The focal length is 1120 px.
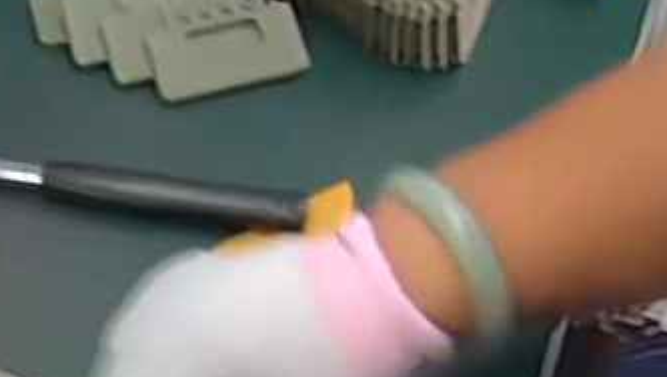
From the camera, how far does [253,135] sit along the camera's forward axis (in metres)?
0.611

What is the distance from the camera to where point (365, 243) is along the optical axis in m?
0.419

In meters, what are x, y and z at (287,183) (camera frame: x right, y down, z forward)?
(-0.025, -0.003, 0.612)

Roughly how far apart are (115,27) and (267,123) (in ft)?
0.333

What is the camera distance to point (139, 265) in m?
0.559

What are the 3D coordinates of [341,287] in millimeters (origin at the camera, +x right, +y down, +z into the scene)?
(3, 36, 413)

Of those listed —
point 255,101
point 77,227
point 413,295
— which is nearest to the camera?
point 413,295

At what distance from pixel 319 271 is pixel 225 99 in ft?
0.696

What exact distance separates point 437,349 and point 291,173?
0.220 metres

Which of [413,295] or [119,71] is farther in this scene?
[119,71]

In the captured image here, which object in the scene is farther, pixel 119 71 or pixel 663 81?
pixel 119 71

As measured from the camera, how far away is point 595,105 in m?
0.425

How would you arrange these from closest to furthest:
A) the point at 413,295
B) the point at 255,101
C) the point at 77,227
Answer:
1. the point at 413,295
2. the point at 77,227
3. the point at 255,101

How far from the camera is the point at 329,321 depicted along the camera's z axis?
407 mm

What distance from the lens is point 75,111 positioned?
1.980 ft

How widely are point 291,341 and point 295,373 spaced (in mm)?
12

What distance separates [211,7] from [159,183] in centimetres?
12.3

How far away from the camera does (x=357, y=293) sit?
16.13 inches

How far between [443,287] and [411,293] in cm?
1.2

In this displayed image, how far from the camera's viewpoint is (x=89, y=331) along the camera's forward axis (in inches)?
22.33

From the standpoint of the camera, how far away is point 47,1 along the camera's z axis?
0.635 m

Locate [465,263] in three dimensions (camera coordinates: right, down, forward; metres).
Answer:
(0.047, 0.027, 0.414)
